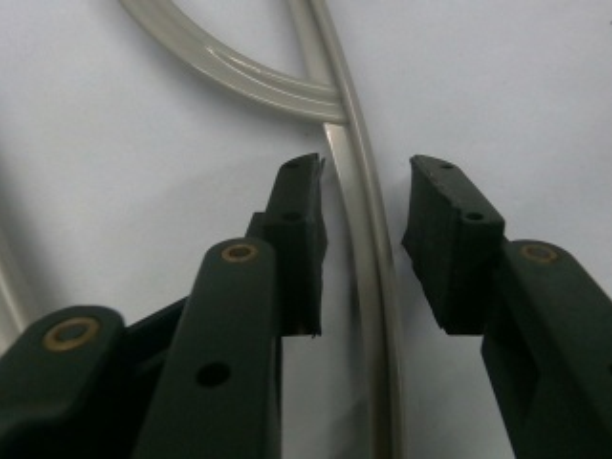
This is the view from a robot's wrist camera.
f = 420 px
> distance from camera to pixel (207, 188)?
Measured from the camera, pixel (207, 188) is 10.0 centimetres away.
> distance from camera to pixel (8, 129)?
Measured from the camera, pixel (8, 129) is 10.2 centimetres away.
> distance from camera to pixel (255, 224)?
Measured from the camera, pixel (255, 224) is 8.2 centimetres away.
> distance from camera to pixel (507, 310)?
Measured from the camera, pixel (507, 310) is 6.5 centimetres away.
